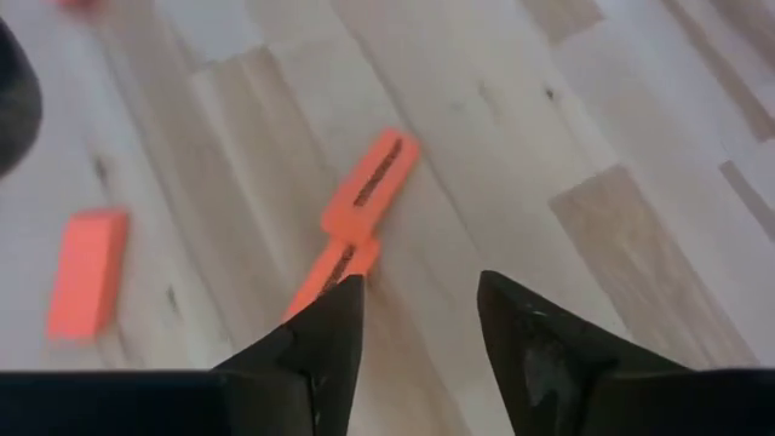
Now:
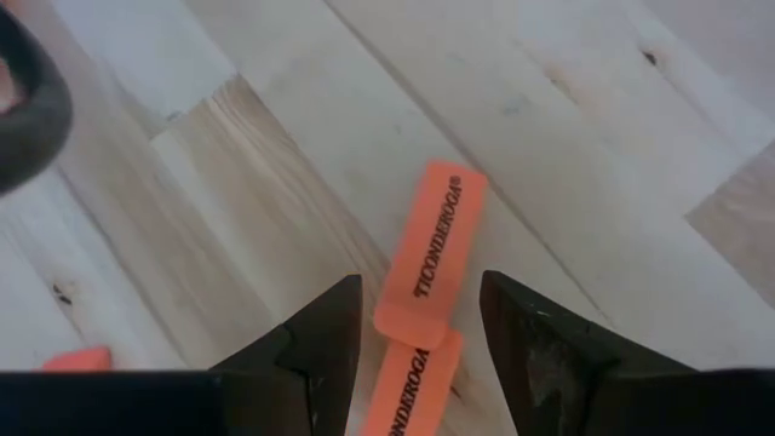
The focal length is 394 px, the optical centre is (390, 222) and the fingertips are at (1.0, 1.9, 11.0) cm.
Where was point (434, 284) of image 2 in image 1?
[368, 201]
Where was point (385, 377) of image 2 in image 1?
[323, 260]
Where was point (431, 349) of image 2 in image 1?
[357, 244]
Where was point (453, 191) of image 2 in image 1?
[396, 148]
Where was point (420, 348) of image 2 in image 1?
[350, 243]
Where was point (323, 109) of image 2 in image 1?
[319, 79]
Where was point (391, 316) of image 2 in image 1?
[335, 216]
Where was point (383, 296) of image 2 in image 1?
[331, 204]
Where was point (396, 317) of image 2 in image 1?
[338, 218]
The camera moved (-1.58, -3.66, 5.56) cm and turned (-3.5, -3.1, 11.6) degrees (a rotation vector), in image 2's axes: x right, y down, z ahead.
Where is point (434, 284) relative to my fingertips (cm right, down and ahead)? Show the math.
In image 1: (368, 201)
Lens distortion: small
Without the rotation = (368, 201) rotated by (3.5, 3.1, -11.6) degrees = (383, 180)
Shift in y = 180 - 284 = -104 px
Pixels from centre = 180 - 222 = -42 px
Depth = (focal length × move down - pixels from centre × move ahead) / shift = (394 × (-3.66) - (-42) × 5.56) / (-104) = (-1442.04 - (-233.52)) / (-104) = -1208.52 / (-104) = 11.6 cm
Right of the camera = (x - centre x) × depth / focal length = (434 - 390) × 11.6 / 394 = 1.3 cm
Down from the camera = (y - centre y) × depth / focal length = (284 - 222) × 11.6 / 394 = 1.8 cm
Offset = (right, down, depth) - fingertips = (1.3, 1.8, 11.6) - (1.0, 1.9, 11.0) = (0.3, -0.1, 0.6) cm
Between the fingers? maybe
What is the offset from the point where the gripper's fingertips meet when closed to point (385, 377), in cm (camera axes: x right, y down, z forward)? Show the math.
In image 1: (323, 260)
Lens distortion: small
Without the rotation = (323, 260) rotated by (3.5, 3.1, -11.6) degrees = (351, 246)
Shift in y = 246 - 377 = -131 px
Pixels from centre = 246 - 222 = 24 px
Depth = (focal length × move down - pixels from centre × move ahead) / shift = (394 × (-3.66) - 24 × 5.56) / (-131) = (-1442.04 - 133.44) / (-131) = -1575.48 / (-131) = 12.0 cm
Right of the camera = (x - centre x) × depth / focal length = (385 - 390) × 12.0 / 394 = -0.2 cm
Down from the camera = (y - centre y) × depth / focal length = (377 - 222) × 12.0 / 394 = 4.7 cm
Offset = (right, down, depth) - fingertips = (-0.2, 4.7, 12.0) - (1.0, 1.9, 11.0) = (-1.2, 2.8, 1.0) cm
Between the fingers? no
